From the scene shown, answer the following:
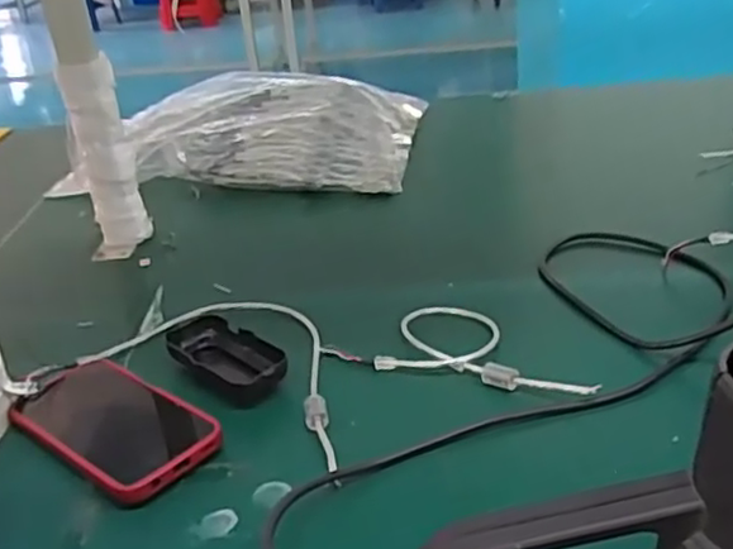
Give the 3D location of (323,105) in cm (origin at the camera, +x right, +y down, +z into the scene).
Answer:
(-5.6, -22.3, 102.6)

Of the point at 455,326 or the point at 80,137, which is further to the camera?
the point at 80,137

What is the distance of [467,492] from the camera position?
496 mm

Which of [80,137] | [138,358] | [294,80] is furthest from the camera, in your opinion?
[294,80]

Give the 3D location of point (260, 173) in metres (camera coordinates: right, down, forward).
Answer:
(-0.128, -0.122, 0.945)

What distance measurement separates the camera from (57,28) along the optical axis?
747 mm

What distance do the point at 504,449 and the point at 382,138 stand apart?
0.57 m

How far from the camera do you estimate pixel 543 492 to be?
485mm

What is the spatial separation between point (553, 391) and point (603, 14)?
1.48 m

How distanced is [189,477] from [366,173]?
474mm

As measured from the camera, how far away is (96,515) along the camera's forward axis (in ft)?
1.62

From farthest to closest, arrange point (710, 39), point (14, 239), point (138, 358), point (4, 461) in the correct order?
point (710, 39)
point (14, 239)
point (138, 358)
point (4, 461)

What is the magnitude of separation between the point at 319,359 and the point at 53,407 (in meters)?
0.21

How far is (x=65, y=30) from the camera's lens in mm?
745

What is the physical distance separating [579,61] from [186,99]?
3.530 feet

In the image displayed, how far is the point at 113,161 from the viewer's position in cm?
80.1

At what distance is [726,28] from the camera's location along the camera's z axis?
1747 mm

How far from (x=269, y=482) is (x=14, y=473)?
179 mm

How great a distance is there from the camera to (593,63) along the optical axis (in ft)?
6.09

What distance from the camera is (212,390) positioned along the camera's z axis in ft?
1.98

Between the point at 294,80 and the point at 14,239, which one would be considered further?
the point at 294,80

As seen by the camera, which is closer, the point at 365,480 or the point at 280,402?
the point at 365,480

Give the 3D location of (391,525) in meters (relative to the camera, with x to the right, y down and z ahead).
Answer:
(0.016, 0.156, 0.481)
